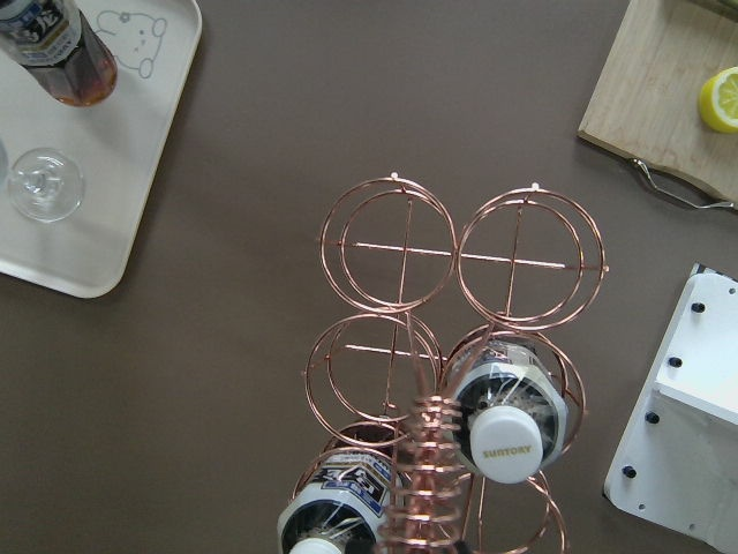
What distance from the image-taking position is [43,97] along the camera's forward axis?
0.500 m

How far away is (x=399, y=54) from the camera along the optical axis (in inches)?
20.43

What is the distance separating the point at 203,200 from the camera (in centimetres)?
51.2

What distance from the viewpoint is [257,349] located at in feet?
1.700

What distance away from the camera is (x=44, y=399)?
0.508 metres

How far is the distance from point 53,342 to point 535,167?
19.42 inches

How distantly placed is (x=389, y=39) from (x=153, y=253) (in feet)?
1.000

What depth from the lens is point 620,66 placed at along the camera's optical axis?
0.517m

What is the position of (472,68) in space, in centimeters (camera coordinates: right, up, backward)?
(10.0, 20.6, -52.3)

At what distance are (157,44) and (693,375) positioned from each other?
609 mm

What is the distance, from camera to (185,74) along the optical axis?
0.505m

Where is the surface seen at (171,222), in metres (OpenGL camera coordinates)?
(-0.189, 0.055, -0.510)

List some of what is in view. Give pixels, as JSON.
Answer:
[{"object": "basket", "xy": [424, 484]}]

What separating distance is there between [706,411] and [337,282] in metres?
0.351

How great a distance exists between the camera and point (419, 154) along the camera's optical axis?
52.3cm
